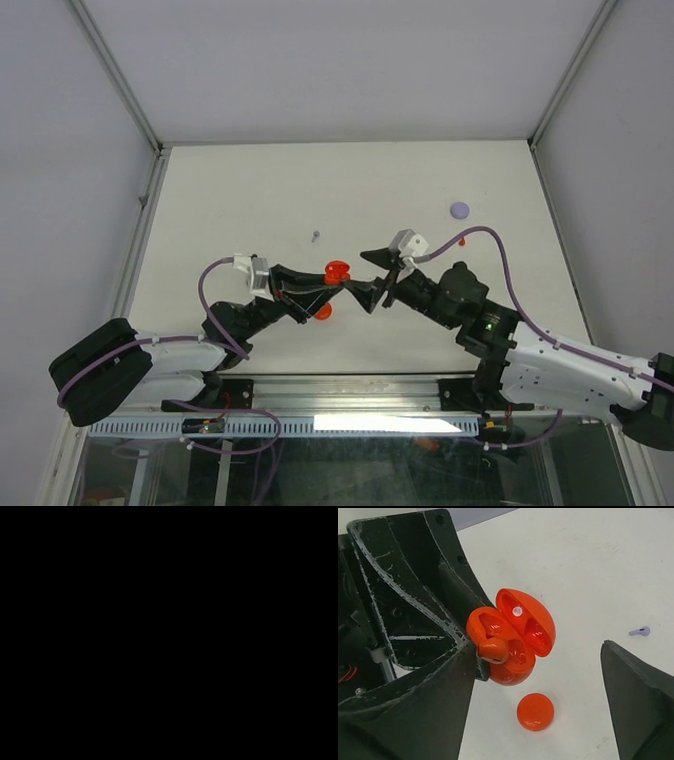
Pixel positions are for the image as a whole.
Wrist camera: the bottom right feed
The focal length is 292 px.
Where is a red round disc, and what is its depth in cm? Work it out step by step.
Position in the image: (534, 712)
Edges: (535, 693), (535, 731)
Size in the image = 731 − 693 = 38 px
Physical size ≈ 4.8 cm
Distance = focal length × physical size ÷ size in the image = 292 × 4.8 ÷ 38 = 36.9 cm
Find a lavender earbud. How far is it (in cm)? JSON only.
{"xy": [640, 631], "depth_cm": 46.7}
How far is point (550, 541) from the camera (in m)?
0.640
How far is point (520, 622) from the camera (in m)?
0.165
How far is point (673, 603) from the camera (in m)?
0.510
